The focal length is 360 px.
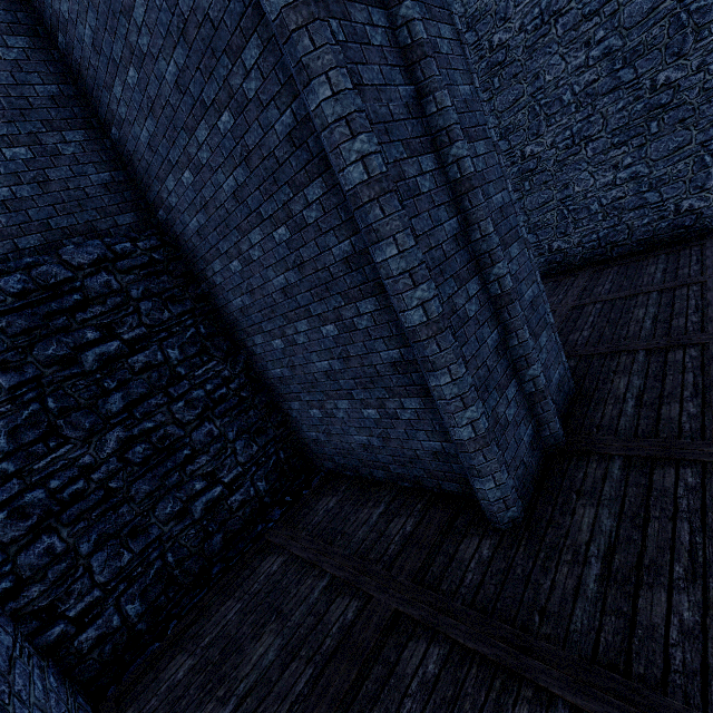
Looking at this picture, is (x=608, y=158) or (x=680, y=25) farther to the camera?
(x=608, y=158)

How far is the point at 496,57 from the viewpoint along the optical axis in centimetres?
1147

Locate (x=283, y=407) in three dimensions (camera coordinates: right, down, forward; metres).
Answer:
(-1.54, 1.07, 7.53)

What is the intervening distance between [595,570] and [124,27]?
8.80 m

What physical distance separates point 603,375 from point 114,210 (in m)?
9.39

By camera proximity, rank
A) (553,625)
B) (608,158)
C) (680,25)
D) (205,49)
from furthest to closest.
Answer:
(608,158)
(680,25)
(205,49)
(553,625)

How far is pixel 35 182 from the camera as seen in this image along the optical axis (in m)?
5.79

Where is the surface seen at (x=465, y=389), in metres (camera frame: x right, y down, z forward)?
(1.21, 0.37, 3.98)

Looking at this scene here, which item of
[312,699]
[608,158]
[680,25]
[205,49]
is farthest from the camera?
[608,158]

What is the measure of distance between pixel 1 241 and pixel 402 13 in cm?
643

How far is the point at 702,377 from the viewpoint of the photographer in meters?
5.38

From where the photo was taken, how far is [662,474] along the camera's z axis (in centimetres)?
425

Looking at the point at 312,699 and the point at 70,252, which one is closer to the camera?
the point at 312,699

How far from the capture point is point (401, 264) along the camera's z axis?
3600 mm

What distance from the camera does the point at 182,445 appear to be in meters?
6.24

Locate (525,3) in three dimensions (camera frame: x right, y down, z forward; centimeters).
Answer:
(496, -1035, 1047)

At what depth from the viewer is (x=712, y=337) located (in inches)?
238

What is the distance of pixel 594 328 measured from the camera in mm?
8211

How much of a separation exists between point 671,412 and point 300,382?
571 centimetres

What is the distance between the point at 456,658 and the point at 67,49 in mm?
10267

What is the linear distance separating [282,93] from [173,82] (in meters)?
2.11

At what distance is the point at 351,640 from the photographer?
403 centimetres
